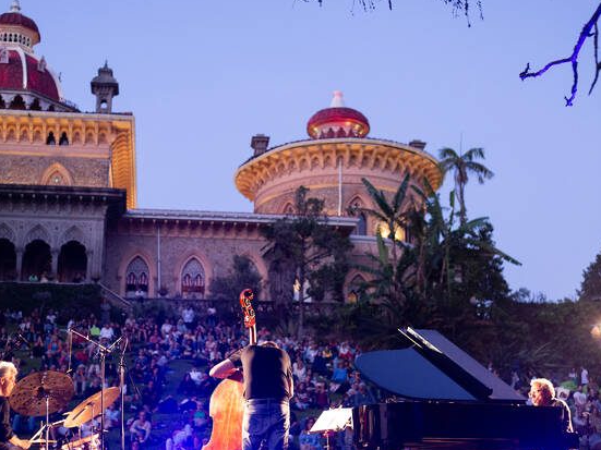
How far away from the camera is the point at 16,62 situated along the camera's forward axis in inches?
1618

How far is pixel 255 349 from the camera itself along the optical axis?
653 cm

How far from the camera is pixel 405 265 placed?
2595 centimetres

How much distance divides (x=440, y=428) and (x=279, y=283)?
2945 centimetres

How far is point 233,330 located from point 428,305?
7.76m

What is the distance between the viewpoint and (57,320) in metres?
28.2

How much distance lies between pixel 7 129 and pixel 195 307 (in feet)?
45.5

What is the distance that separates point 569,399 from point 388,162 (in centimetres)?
2475

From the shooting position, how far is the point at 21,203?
3350 cm

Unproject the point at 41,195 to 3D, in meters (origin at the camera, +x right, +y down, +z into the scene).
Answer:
(-11.94, -1.36, 33.18)

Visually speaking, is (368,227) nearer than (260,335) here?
No

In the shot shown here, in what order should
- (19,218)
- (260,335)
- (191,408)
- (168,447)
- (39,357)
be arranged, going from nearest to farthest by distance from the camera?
(168,447) < (191,408) < (39,357) < (260,335) < (19,218)

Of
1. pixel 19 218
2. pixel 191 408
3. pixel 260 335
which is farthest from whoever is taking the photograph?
pixel 19 218

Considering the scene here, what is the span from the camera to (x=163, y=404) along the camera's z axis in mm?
17682

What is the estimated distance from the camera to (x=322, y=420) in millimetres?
9923

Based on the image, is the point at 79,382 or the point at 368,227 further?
the point at 368,227

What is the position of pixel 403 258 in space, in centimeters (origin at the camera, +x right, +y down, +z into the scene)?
(370, 122, 2627)

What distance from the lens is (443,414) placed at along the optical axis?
258 inches

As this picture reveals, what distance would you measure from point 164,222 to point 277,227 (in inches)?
269

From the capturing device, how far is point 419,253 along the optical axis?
27.2 m

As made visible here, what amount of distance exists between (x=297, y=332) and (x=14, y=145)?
17856 millimetres

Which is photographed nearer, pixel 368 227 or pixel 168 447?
pixel 168 447

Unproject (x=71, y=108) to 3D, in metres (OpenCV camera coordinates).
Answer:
(-12.89, -6.57, 40.46)
